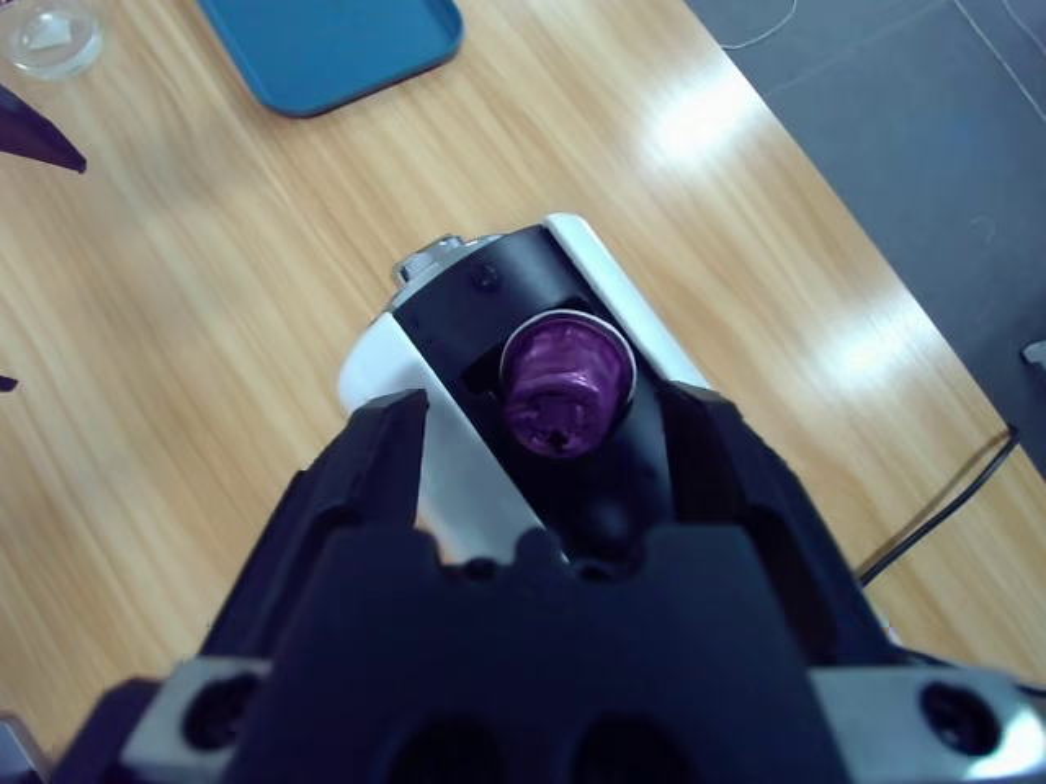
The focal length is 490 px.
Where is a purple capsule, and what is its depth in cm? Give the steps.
Pixel: (567, 366)
Opposite edges: (568, 311), (568, 456)
Size in the image = 456 - 311 = 145 px
Physical size ≈ 3.5 cm
Depth = focal length * physical size / size in the image = 490 * 3.5 / 145 = 11.8 cm
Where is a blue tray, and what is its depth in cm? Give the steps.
Pixel: (306, 56)
Opposite edges: (232, 58), (448, 58)
Size in the image = 448 - 232 = 216 px
Physical size ≈ 15.5 cm
Depth = focal length * physical size / size in the image = 490 * 15.5 / 216 = 35.2 cm
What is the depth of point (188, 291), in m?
0.32
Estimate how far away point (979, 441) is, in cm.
39.6
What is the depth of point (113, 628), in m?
0.28
